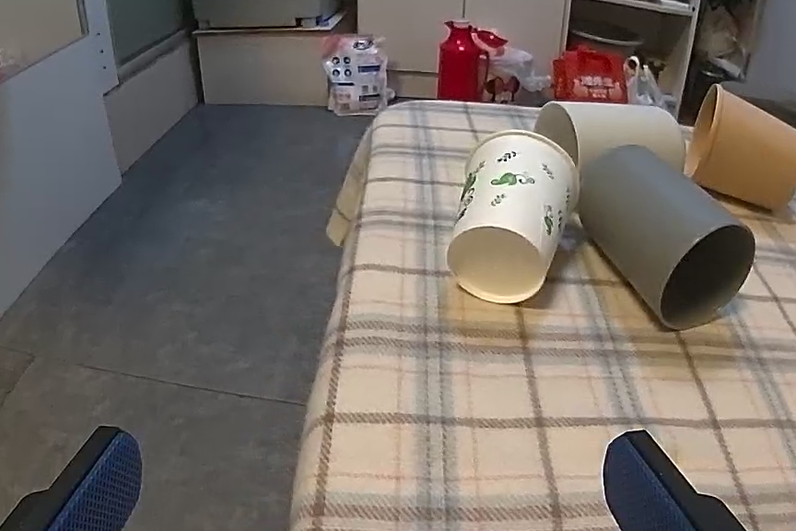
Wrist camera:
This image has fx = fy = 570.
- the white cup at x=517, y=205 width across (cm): 5.6
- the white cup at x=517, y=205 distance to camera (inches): 11.1
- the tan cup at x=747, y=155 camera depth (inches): 14.2
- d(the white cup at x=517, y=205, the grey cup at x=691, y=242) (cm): 9.2
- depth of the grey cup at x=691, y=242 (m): 0.248
